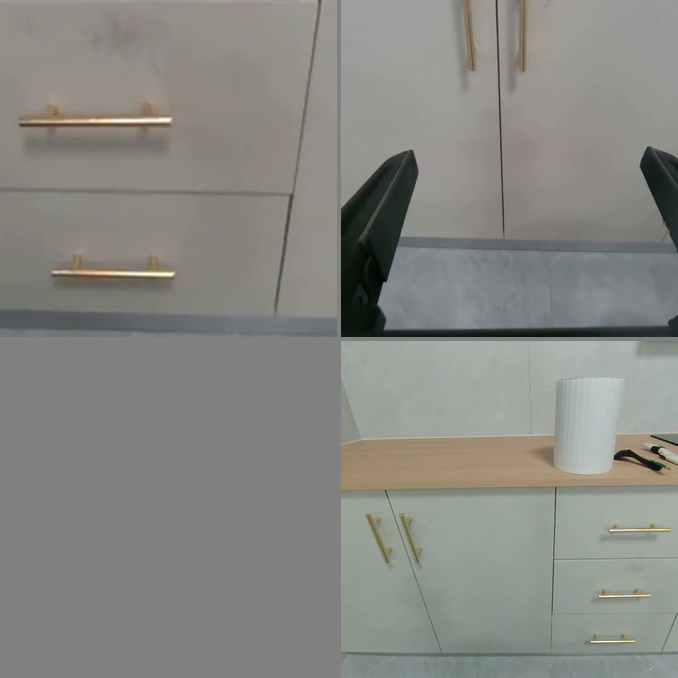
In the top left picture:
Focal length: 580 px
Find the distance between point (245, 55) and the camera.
Approximately 21.8in.

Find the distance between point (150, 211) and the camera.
Approximately 27.1in.

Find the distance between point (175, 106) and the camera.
Approximately 23.3in.

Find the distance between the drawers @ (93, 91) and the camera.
Approximately 23.0in.

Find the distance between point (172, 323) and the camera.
Approximately 32.6in.

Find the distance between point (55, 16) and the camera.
Approximately 21.0in.

